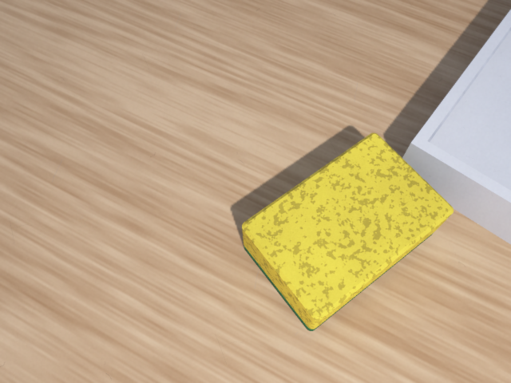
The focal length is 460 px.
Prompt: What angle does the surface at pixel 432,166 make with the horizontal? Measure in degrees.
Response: ~90 deg

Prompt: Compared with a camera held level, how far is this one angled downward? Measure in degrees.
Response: ~65 deg

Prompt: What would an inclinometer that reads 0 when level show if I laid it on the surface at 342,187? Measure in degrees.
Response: ~0 deg

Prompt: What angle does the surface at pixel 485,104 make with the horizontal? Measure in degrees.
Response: ~0 deg

